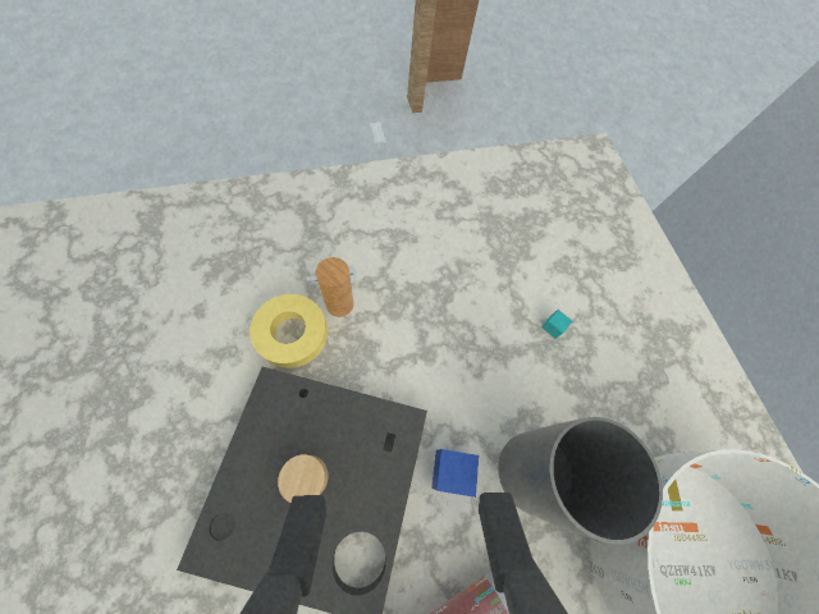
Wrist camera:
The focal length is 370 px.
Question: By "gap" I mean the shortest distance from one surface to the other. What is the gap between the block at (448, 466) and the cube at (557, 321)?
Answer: 0.15m.

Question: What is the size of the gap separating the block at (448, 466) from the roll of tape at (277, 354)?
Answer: 0.14m.

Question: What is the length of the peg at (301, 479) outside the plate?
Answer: 0.02m.

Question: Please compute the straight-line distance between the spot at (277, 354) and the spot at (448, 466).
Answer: 0.18m.

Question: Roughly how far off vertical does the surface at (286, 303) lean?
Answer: 90°.

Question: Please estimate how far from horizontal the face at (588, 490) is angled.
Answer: 89°.

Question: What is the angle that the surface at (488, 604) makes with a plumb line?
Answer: 43°.

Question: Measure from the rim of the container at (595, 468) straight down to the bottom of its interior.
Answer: 0.11m.

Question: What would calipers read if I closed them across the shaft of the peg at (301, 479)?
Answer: 0.03m.

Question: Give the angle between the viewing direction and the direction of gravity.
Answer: 23°.

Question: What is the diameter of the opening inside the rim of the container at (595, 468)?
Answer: 0.07m.

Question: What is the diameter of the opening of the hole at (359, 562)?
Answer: 0.04m.

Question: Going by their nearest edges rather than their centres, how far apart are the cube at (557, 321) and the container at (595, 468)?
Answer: 0.10m.

